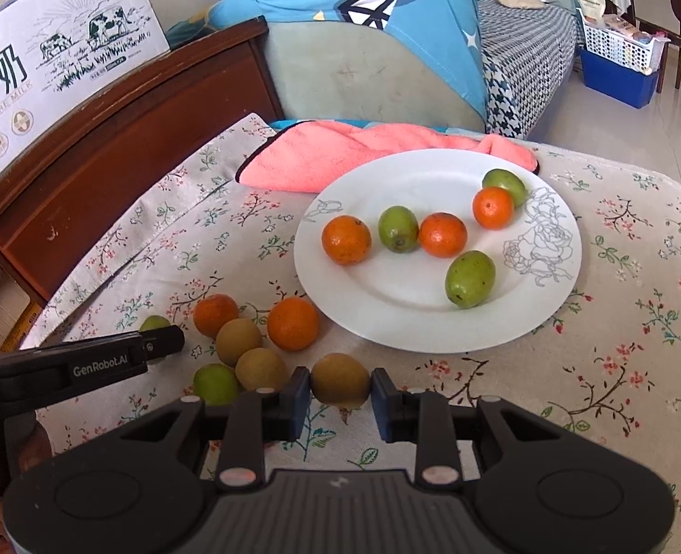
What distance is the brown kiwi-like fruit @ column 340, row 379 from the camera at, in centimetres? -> ~13.4cm.
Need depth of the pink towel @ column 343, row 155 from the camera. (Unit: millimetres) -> ~312mm.
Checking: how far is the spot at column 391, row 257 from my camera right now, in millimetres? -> ~231mm.
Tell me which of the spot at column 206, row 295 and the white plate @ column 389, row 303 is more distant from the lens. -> The spot at column 206, row 295.
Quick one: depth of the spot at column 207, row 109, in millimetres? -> ~405mm.
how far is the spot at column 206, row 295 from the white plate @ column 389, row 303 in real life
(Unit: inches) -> ~5.8in.
